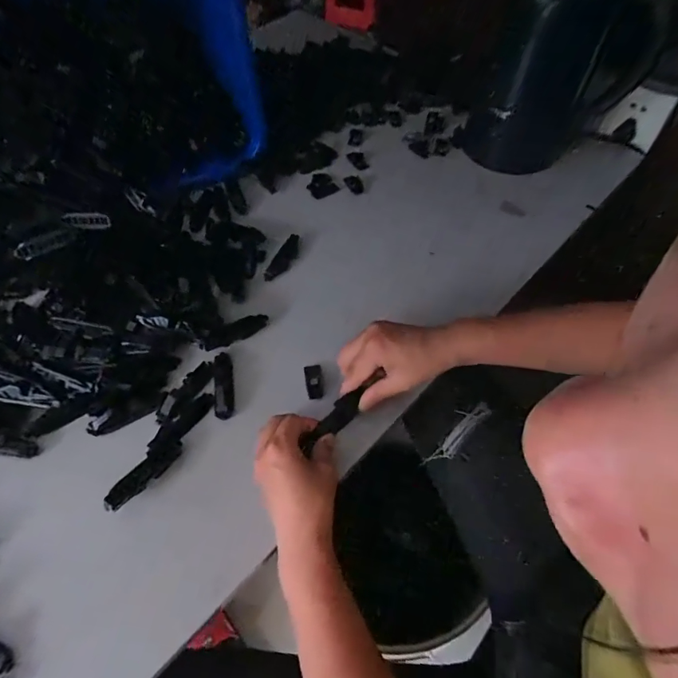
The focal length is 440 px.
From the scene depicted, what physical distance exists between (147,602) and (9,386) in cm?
26.4

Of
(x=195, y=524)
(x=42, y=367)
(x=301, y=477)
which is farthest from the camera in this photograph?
(x=42, y=367)

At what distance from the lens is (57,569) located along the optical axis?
402 mm

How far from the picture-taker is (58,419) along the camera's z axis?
0.47 meters

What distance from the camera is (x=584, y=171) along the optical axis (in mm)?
674

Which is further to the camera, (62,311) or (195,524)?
(62,311)

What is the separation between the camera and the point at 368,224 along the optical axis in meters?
0.65

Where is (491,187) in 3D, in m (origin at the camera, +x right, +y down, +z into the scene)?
(0.231, -0.228, 0.673)

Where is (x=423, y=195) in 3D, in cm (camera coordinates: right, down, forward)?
(12.9, -21.8, 67.7)

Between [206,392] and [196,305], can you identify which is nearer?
[206,392]

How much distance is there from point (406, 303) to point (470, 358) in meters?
0.20

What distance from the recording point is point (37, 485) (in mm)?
436

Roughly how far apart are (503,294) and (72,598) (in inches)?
23.50

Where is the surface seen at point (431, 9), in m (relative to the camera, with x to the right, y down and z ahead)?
(0.120, -0.430, 0.582)

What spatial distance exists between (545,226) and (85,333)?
2.039ft

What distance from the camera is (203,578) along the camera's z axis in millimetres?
409

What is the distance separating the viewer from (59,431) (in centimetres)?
46.0

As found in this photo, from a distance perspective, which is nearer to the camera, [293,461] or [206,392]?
[293,461]

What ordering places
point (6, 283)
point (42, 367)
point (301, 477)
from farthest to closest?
point (6, 283) → point (42, 367) → point (301, 477)

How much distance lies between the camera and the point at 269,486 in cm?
37.7

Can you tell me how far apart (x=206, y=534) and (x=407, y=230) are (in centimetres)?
46.7

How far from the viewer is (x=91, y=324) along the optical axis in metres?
0.50

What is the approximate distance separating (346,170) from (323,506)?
1.681ft
